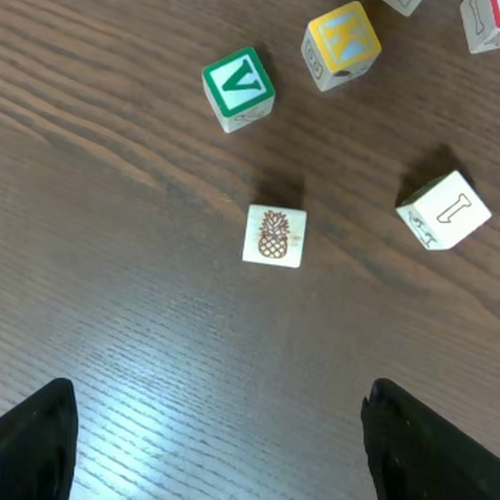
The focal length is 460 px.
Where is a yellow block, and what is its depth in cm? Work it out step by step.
Location: (341, 29)
Endpoints: (320, 48), (370, 25)
Size in pixels = sqrt((370 - 320)**2 + (48 - 25)**2) = 55 px
Actual size ~ 2.9 cm
Depth = focal length * actual size / size in pixels = 460 * 2.9 / 55 = 24.3 cm
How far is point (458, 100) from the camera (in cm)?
26.7
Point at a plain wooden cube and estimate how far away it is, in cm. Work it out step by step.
Location: (445, 210)
Endpoints: (415, 235), (472, 190)
Size in pixels = sqrt((472 - 415)**2 + (235 - 190)**2) = 73 px
Actual size ~ 3.6 cm
Depth = focal length * actual size / size in pixels = 460 * 3.6 / 73 = 22.7 cm
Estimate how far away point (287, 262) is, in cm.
23.9
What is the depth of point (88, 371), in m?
0.27
